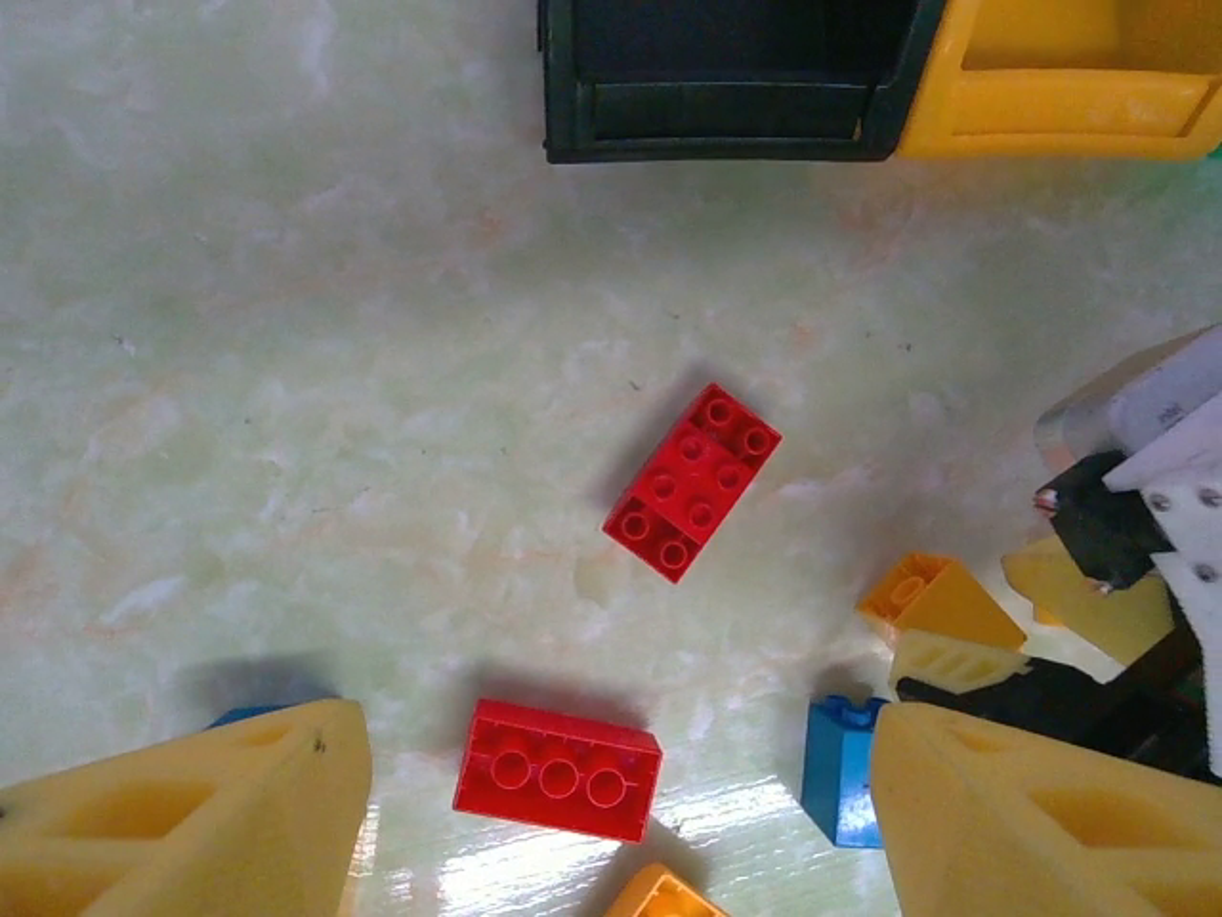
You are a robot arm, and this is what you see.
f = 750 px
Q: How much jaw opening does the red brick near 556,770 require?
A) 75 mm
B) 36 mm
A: B
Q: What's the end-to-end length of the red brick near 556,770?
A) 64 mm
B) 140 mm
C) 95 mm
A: A
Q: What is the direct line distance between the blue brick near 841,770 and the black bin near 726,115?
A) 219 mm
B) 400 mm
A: A
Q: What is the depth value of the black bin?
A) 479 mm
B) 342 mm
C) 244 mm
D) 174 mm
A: C
